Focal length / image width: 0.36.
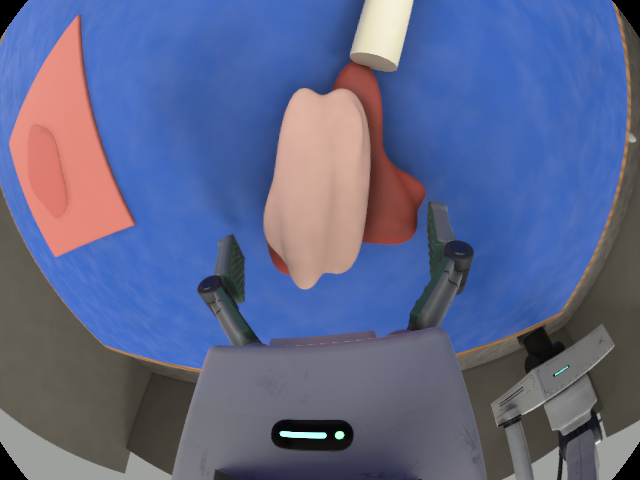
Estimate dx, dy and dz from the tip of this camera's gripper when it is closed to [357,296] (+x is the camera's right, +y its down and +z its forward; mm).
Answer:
(34, 67, 83)

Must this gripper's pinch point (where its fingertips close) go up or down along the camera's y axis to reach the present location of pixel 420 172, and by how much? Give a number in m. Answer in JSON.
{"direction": "up", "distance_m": 0.048}

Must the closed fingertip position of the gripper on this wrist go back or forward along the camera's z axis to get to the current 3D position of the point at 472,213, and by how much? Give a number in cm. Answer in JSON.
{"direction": "forward", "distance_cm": 2.1}

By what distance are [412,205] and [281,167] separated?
0.085 m

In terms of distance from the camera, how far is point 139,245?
0.214 meters

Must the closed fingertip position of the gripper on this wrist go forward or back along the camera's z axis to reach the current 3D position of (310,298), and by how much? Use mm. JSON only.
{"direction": "forward", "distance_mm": 87}

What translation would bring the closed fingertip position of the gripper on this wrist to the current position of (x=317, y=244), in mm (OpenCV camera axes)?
(-9, 8, -26)

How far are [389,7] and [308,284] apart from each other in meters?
0.176

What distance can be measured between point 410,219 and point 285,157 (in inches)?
3.44

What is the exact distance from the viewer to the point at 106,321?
0.351 metres

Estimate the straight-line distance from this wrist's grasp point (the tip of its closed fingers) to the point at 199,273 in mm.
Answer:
167

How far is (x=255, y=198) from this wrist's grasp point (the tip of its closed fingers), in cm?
7.0

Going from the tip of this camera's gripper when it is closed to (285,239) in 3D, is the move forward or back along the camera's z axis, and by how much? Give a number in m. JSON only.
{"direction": "back", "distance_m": 0.018}

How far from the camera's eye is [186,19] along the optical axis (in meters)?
0.093

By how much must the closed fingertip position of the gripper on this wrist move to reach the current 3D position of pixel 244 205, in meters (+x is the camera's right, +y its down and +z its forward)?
(-0.071, -0.023, 0.026)

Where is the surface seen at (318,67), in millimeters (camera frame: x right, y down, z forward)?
(-1, -117, 123)

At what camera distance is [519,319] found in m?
0.285

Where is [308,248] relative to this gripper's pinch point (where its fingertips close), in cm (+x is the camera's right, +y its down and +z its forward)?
(-1.4, 1.1, -2.4)

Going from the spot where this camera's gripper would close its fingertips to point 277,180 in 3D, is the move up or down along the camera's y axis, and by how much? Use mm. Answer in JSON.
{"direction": "up", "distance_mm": 30}

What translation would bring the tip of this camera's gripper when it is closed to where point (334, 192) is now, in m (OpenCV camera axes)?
(0.001, -0.020, -0.037)
